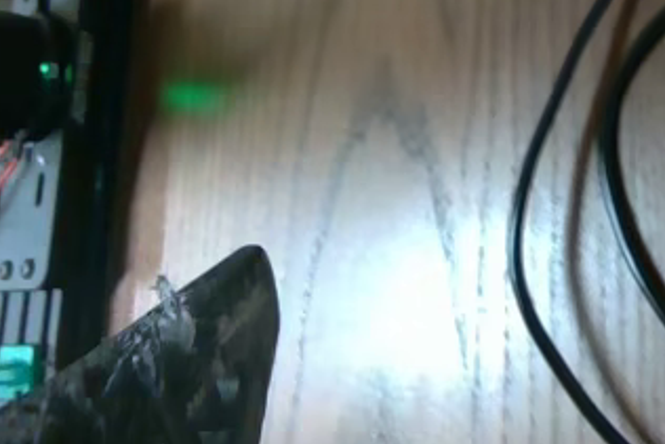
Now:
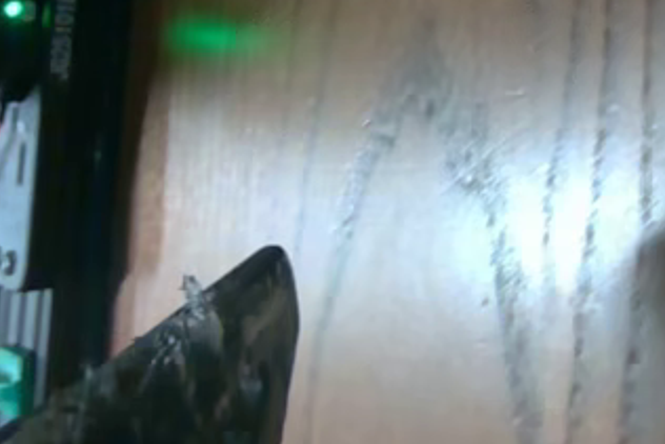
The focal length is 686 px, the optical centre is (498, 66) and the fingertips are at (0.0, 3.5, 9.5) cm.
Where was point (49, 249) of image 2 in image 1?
[62, 255]
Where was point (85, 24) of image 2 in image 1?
[96, 82]
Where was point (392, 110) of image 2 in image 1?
[360, 143]
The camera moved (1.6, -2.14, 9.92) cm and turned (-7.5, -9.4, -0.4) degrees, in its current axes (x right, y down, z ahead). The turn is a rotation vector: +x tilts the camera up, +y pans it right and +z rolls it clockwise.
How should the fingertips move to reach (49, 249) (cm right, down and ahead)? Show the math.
Match in image 1: (62, 255)
Lens distortion: small
Without the rotation = (62, 255) rotated by (7.5, 9.4, 0.4) degrees = (214, 147)
Disparity in x = 214 − 49 = 165 px
Pixels from centre = 214 − 498 = -284 px
Depth = (focal length × move right − pixels from centre × move ahead) / disparity = (686 × 1.6 − (-284) × 9.92) / 165 = (1097.6 − (-2817.28)) / 165 = 3914.88 / 165 = 23.7 cm
Right of the camera ≈ -15.7 cm
Down from the camera ≈ 6.4 cm
Offset = (right, down, depth) − fingertips = (-15.7, 6.4, 23.7) − (0.0, 3.5, 9.5) = (-15.7, 2.9, 14.2) cm
Between the fingers? no
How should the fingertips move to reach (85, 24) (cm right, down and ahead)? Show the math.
Match in image 1: (96, 82)
Lens distortion: small
Without the rotation = (96, 82) rotated by (7.5, 9.4, 0.4) degrees = (234, -8)
Disparity in x = 234 − 85 = 149 px
Pixels from centre = 234 − 498 = -264 px
Depth = (focal length × move right − pixels from centre × move ahead) / disparity = (686 × 1.6 − (-264) × 9.92) / 149 = (1097.6 − (-2618.88)) / 149 = 3716.48 / 149 = 24.9 cm
Right of the camera ≈ -15.1 cm
Down from the camera ≈ -1.5 cm
Offset = (right, down, depth) − fingertips = (-15.1, -1.5, 24.9) − (0.0, 3.5, 9.5) = (-15.1, -5.0, 15.4) cm
Between the fingers? no
